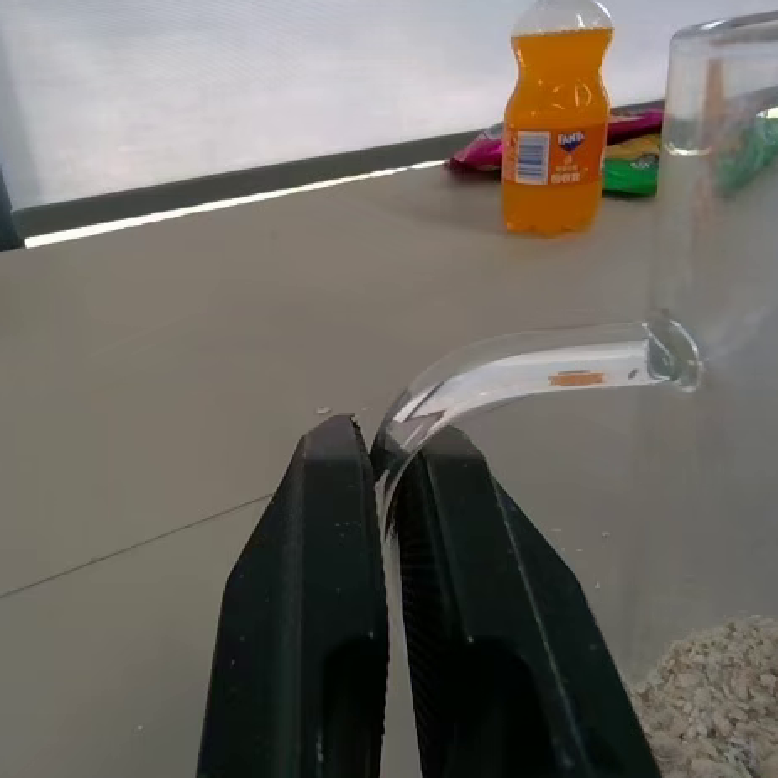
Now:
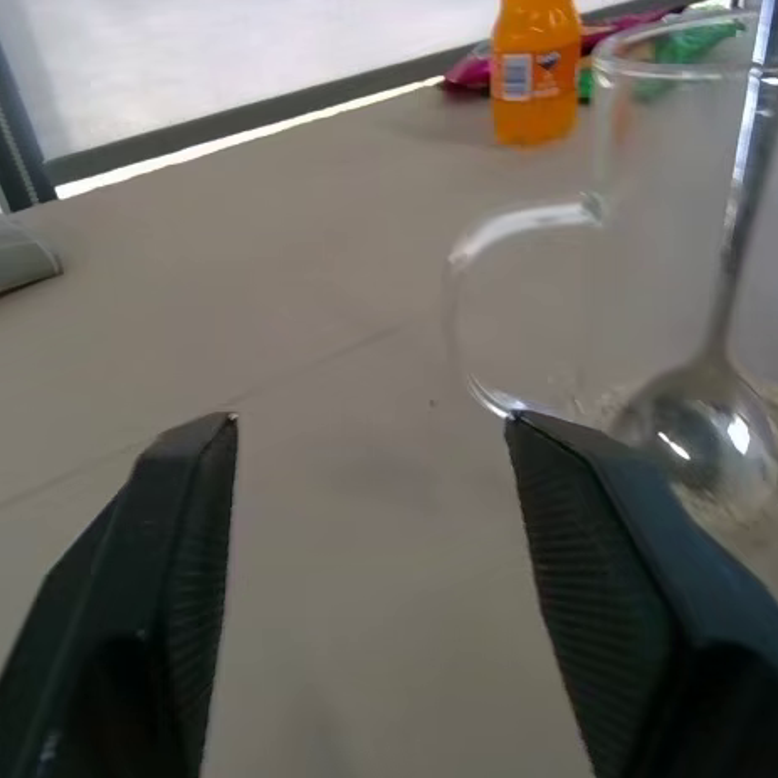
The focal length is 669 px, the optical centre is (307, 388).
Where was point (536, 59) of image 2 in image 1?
[556, 139]
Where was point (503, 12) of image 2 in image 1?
[520, 84]
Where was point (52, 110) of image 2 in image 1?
[27, 157]
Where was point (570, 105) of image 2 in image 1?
[593, 194]
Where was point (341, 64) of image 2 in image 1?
[347, 137]
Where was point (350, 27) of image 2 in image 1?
[358, 100]
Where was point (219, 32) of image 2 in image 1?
[217, 93]
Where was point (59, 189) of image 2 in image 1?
[27, 240]
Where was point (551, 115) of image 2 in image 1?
[571, 203]
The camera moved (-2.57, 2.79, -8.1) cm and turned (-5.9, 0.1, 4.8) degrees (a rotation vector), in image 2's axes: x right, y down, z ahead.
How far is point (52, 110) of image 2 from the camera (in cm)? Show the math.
Match in image 1: (27, 157)
Lens distortion: small
With the camera's turn undone = (27, 157) rotated by (5.9, -0.1, -4.8) degrees = (-8, 102)
Shift in x = -8 − 52 = -60 px
Pixels from centre = -8 − 307 = -315 px
Depth = (focal length × move right − pixels from centre × move ahead) / shift = (669 × (-2.57) − (-315) × (-8.1)) / (-60) = (-1719.33 − 2551.5) / (-60) = -4270.83 / (-60) = 71.2 cm
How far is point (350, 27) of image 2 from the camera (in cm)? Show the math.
Match in image 1: (358, 100)
Lens distortion: small
With the camera's turn undone = (358, 100) rotated by (5.9, -0.1, -4.8) degrees = (331, 11)
Shift in x = 331 − 350 = -19 px
Pixels from centre = 331 − 307 = 24 px
Depth = (focal length × move right − pixels from centre × move ahead) / shift = (669 × (-2.57) − 24 × (-8.1)) / (-19) = (-1719.33 − (-194.4)) / (-19) = -1524.93 / (-19) = 80.3 cm
